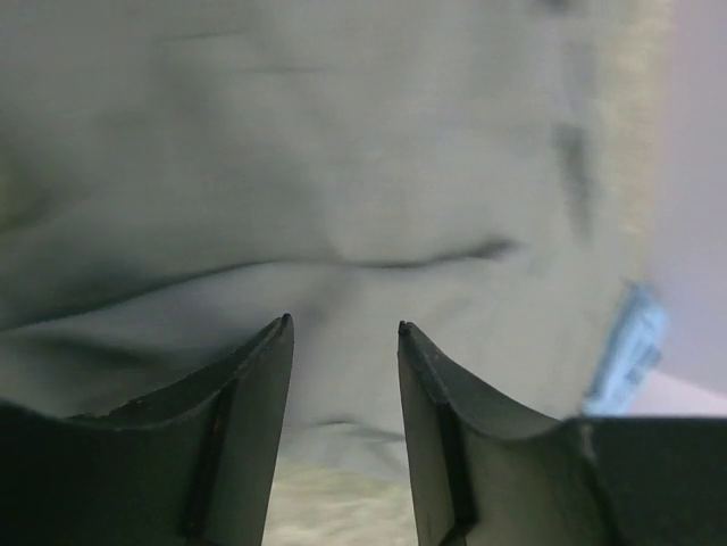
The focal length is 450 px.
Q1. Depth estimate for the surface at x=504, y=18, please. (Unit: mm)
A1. 249mm

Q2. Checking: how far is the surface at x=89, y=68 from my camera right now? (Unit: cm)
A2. 11.6cm

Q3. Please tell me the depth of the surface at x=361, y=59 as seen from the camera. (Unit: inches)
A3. 7.2in

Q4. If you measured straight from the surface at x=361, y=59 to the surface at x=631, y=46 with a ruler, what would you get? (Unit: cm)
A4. 35.9cm

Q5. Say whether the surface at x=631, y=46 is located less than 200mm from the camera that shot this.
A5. no

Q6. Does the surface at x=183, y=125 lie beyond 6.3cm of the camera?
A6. yes

